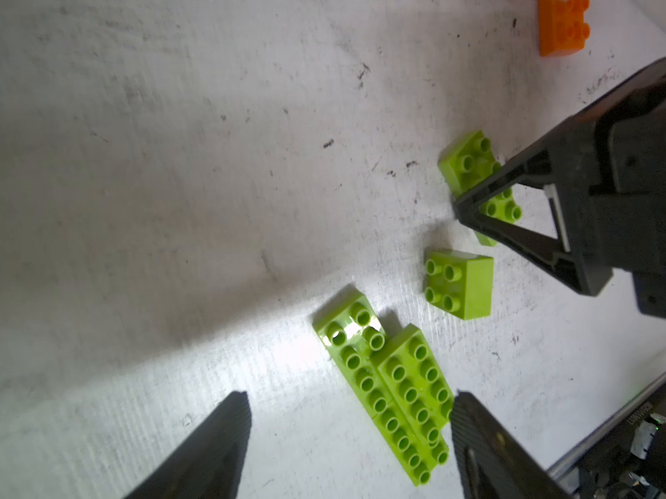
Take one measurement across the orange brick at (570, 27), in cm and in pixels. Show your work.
Real size: about 3.3 cm
Edge pixels: (538, 28), (589, 27)
Size in the image = sqrt((589 - 538)^2 + (28 - 27)^2) = 51 px
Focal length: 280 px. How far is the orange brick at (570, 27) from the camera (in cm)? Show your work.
Depth = focal length * real size / size in the image = 280 * 3.3 / 51 = 18.1 cm
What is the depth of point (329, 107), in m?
0.139
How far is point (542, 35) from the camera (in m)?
0.186
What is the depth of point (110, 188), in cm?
11.0
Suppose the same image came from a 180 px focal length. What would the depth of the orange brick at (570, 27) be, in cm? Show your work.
Depth = focal length * real size / size in the image = 180 * 3.3 / 51 = 11.6 cm
